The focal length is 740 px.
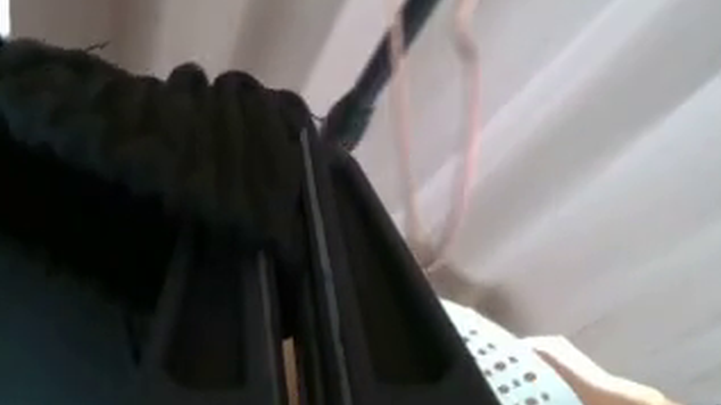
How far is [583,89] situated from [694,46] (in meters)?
0.13

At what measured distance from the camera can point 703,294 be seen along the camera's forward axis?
1.26 metres

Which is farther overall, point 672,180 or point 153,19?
point 672,180

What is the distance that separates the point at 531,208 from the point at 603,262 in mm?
189

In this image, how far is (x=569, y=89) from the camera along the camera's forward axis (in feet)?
3.00

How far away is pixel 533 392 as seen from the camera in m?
1.20

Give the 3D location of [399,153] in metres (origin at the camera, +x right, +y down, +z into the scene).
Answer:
(0.050, -0.068, 1.056)

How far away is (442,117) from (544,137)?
13.4 cm

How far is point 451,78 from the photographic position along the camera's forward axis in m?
0.92

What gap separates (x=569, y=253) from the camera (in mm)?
1209

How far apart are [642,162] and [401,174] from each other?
11.84 inches

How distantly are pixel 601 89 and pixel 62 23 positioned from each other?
66.3 centimetres

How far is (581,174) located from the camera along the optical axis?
102.5 centimetres

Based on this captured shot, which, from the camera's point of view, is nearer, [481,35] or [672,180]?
[481,35]

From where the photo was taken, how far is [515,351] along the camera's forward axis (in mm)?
1170

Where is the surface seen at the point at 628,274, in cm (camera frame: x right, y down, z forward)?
(40.6, 11.0, 124.3)

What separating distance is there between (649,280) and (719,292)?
3.82 inches

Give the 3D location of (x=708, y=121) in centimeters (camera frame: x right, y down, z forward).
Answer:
(38.2, -9.1, 91.1)

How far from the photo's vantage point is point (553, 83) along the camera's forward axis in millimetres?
897

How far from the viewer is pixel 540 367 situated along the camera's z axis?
1.18 metres
